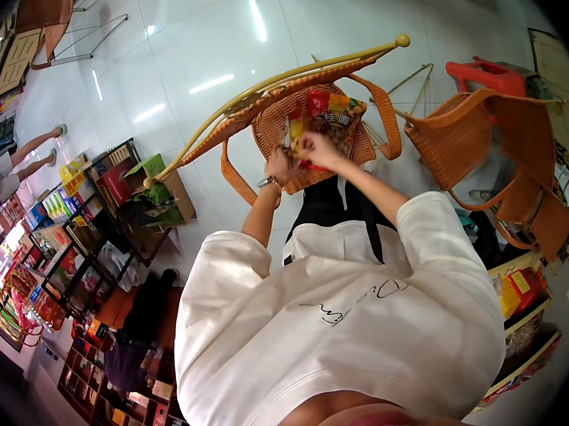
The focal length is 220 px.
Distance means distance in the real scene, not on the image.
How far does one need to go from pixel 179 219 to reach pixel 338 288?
132.8 centimetres

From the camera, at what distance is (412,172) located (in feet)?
4.086

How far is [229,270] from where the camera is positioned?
1.039ft

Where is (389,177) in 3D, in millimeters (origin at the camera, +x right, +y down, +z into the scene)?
(667, -226, 1265)

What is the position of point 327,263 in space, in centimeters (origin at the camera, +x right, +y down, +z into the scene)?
(9.2, 10.7, 44.5)

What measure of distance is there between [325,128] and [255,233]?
0.468 meters

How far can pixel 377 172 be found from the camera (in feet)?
4.099

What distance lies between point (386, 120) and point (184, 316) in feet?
2.077

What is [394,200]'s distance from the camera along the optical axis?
1.360 feet

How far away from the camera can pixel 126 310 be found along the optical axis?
6.304ft

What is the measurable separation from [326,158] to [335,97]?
0.344 meters

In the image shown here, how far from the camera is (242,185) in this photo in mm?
672

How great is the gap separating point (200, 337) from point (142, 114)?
5.135 ft

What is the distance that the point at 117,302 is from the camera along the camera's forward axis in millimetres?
1944

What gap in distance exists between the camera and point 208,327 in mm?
230

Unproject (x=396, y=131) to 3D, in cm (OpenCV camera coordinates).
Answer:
(32.4, -23.3, 53.8)

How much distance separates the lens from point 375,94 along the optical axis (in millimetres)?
468

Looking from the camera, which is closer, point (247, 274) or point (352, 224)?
point (247, 274)

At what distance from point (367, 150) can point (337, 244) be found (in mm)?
446
